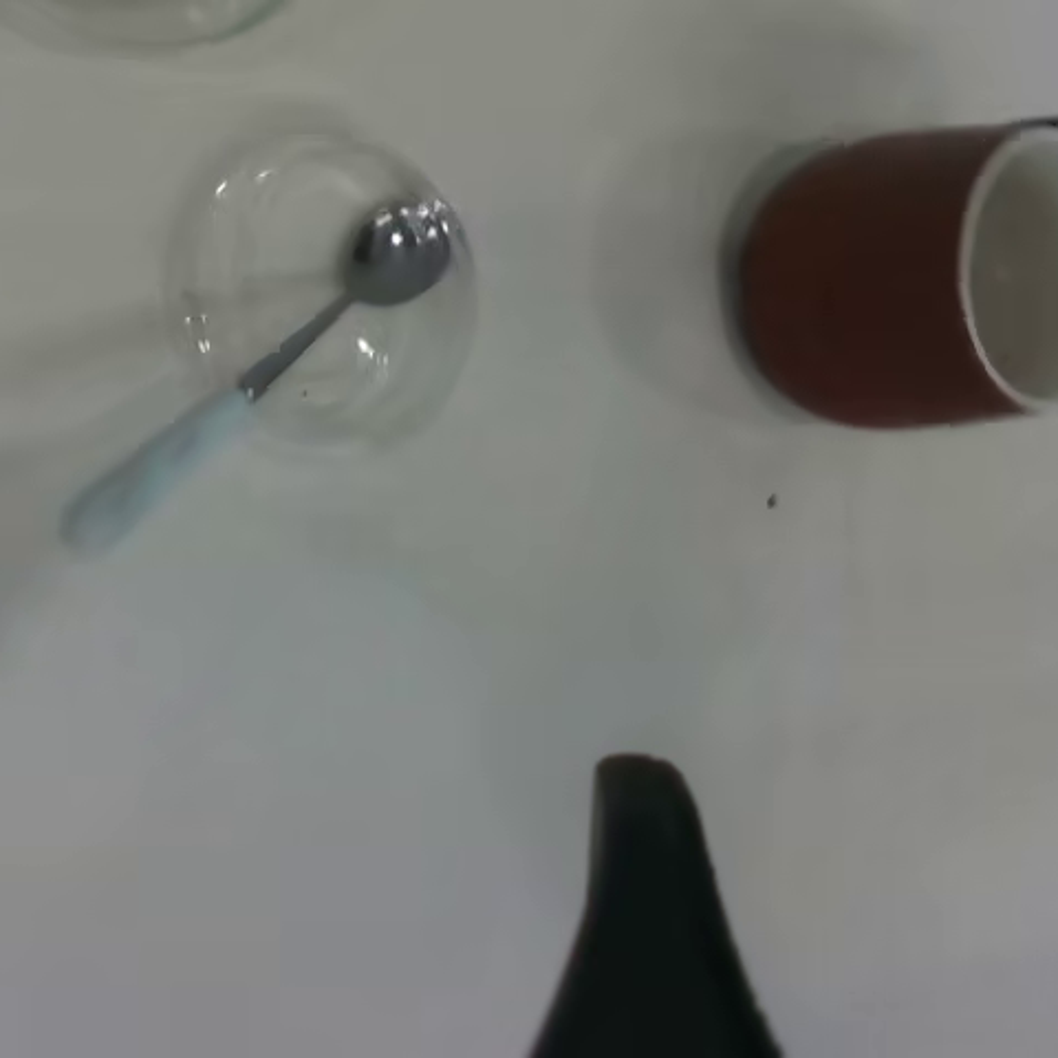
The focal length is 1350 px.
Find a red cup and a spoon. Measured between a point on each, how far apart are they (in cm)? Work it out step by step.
Red cup: pixel (933, 276), depth ≈ 38.2 cm
Spoon: pixel (400, 254), depth ≈ 39.1 cm
Gap in the image plane ≈ 15.0 cm
Depth gap = 39.1 − 38.2 = 0.9 cm
Straight-line distance = √(gap in the image plane² + depth gap²) = √(15.0² + 0.9²) = 15.0 cm
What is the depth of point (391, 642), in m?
0.402
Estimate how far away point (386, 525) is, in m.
0.398
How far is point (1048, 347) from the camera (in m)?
0.413
